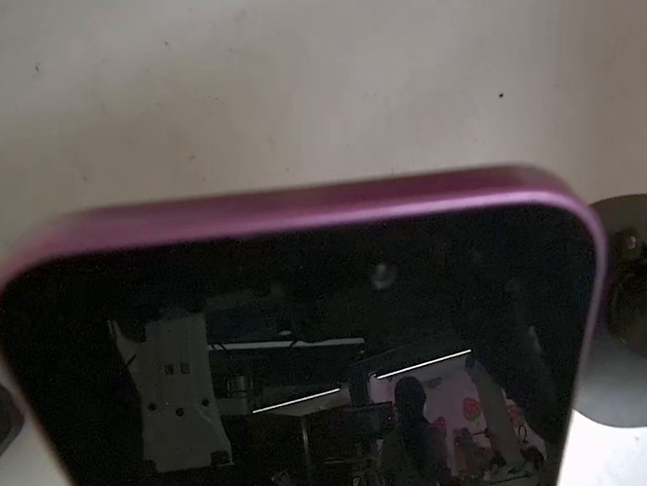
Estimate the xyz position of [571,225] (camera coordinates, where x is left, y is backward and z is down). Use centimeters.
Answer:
(-2.8, -6.2, -0.2)

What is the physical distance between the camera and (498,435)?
8.0 cm

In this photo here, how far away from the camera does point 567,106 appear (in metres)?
0.207

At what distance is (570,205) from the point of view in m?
0.061

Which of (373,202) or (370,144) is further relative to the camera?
(370,144)

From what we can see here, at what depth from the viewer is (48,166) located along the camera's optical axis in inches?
8.16

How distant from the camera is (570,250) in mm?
63

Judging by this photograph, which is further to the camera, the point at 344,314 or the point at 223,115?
the point at 223,115

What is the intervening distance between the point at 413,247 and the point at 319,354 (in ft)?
0.059

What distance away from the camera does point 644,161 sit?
0.204 meters

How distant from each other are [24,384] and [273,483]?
0.034 m

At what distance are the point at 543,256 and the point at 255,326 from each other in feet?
0.113

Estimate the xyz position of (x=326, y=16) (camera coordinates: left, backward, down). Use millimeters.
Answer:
(-4, -211, -72)

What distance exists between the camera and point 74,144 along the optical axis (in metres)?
0.208

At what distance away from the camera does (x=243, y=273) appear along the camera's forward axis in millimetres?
63

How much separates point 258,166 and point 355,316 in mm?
144

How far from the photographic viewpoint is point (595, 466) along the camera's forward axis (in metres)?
0.193

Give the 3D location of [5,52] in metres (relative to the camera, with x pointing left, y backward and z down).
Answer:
(0.100, -0.211, -0.055)

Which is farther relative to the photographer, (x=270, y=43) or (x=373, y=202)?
(x=270, y=43)

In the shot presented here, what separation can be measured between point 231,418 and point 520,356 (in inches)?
1.53
